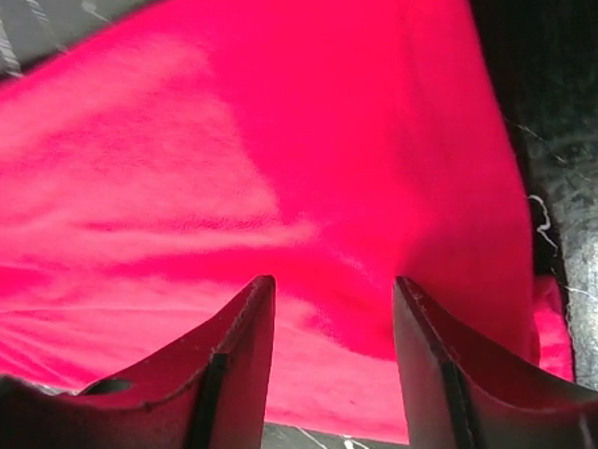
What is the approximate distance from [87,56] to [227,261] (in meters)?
0.082

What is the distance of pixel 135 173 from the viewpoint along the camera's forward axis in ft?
0.601

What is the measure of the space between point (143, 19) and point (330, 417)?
191 mm

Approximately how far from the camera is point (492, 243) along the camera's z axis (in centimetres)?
13.7

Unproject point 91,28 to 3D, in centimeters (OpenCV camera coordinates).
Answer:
(-5.9, -5.5, 15.1)

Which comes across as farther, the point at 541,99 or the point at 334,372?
the point at 334,372

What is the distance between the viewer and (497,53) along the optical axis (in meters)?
0.108

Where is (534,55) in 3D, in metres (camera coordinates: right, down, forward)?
(0.049, -0.035, 0.105)

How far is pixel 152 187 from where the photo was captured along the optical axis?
18.4 cm

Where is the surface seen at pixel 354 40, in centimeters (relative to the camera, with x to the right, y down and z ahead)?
(1.3, -4.1, 11.7)

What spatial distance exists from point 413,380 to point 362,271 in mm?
58

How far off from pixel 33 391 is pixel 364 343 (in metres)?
0.160

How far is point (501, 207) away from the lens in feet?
0.427

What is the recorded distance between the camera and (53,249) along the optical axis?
24.1cm

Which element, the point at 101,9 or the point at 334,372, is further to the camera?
the point at 334,372

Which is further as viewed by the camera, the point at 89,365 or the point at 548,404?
the point at 89,365

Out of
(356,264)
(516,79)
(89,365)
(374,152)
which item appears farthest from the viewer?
(89,365)

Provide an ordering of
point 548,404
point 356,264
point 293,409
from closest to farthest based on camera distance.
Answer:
point 548,404 < point 356,264 < point 293,409

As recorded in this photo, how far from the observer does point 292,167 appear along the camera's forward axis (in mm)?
152

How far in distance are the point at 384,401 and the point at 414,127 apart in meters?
0.139

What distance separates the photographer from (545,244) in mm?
137

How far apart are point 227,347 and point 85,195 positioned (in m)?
0.131

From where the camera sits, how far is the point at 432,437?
0.294 ft
